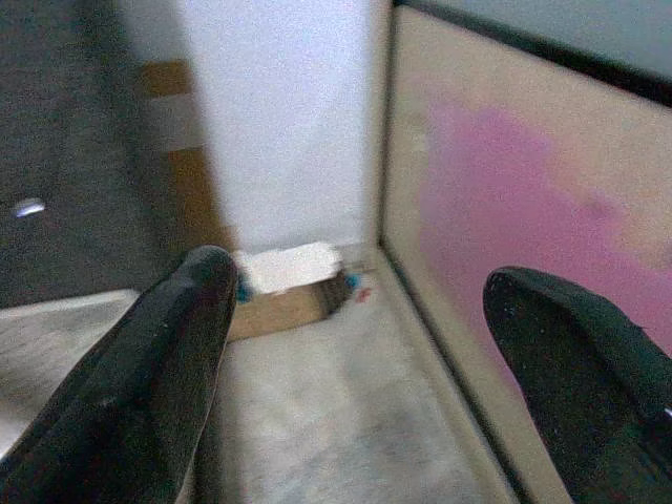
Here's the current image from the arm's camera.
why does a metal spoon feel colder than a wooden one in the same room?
Metal conducts heat away from your hand faster than wood does, so it feels colder at the same temperature.

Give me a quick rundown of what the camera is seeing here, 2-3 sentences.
It's a blurry view into a corner with a pale floor, a white wall at the back and a dark surface on the left. A beige panel with a big pink patch runs along the right side, and a brown object with something white on top sits on the floor at the far end. Two black gripper fingers reach in from the bottom left and right.

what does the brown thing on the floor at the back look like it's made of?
It looks like cardboard.

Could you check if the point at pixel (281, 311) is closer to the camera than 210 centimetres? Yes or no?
yes

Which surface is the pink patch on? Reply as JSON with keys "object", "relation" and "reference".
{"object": "pink patch", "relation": "on", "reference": "beige panel"}

